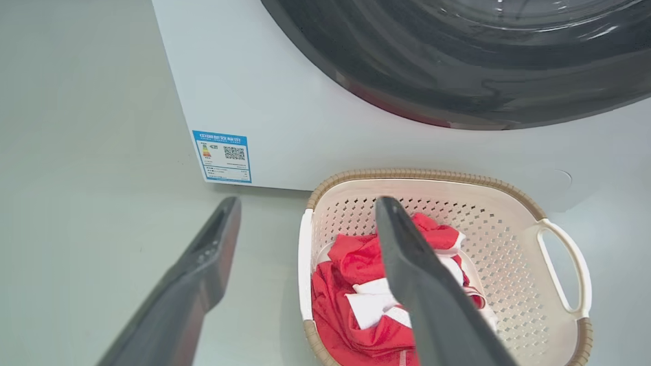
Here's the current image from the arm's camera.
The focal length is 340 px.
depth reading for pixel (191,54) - 32.2 centimeters.
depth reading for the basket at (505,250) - 43.9 centimeters.
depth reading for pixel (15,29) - 67.3 centimeters.
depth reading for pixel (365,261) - 41.6 centimeters.
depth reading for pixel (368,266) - 40.1 centimeters.
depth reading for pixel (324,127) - 39.6 centimeters.
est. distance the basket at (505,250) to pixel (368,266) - 18.5 centimeters.
